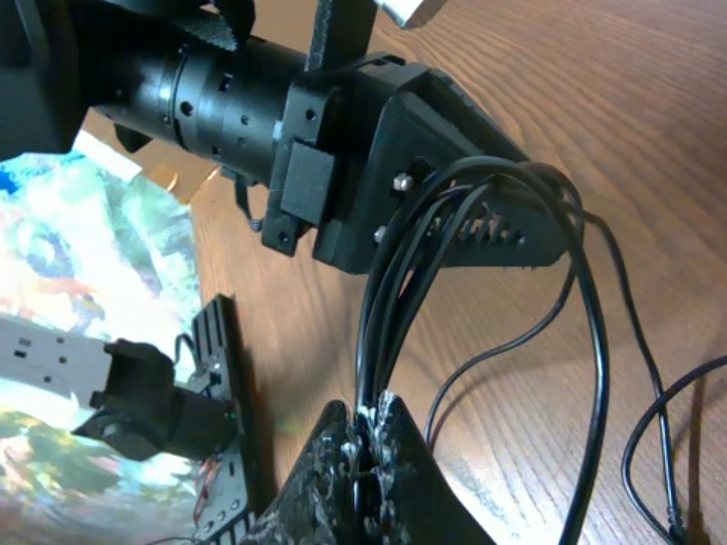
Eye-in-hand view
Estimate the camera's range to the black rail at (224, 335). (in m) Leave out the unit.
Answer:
0.593
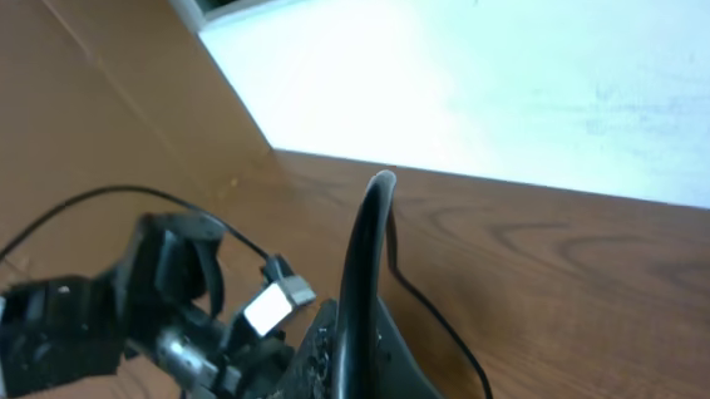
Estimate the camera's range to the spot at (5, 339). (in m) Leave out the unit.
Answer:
0.262
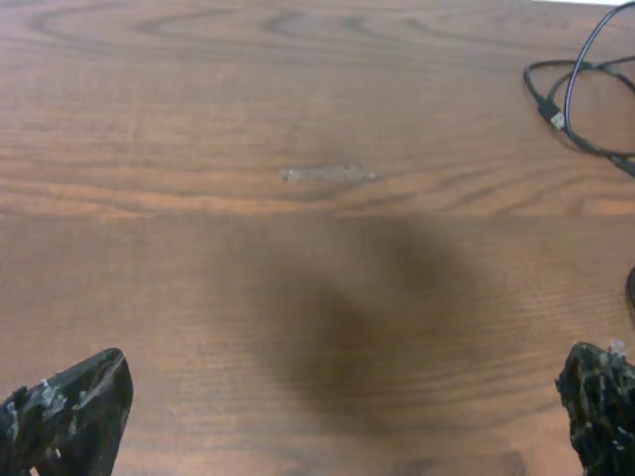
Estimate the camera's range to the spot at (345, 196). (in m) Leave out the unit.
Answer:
0.361
